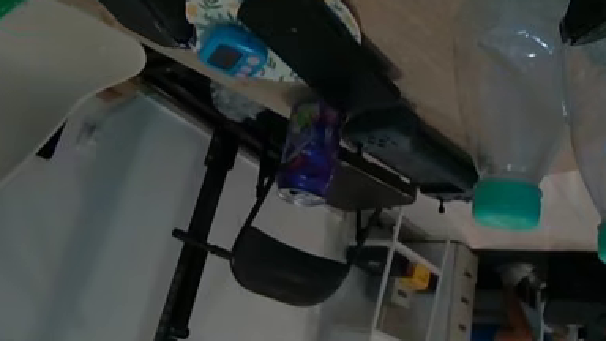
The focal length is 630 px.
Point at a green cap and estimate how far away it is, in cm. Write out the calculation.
Position in the image: (507, 206)
Edges: (474, 201), (540, 208)
Size in the image = √((540 - 474)² + (208 - 201)²) = 66 px
Physical size ≈ 2.9 cm
Distance from the camera = focal length · physical size / size in the image = 630 · 2.9 / 66 = 27.7 cm
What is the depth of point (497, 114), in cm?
28.5
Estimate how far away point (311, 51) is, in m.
0.564
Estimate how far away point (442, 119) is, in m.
0.659
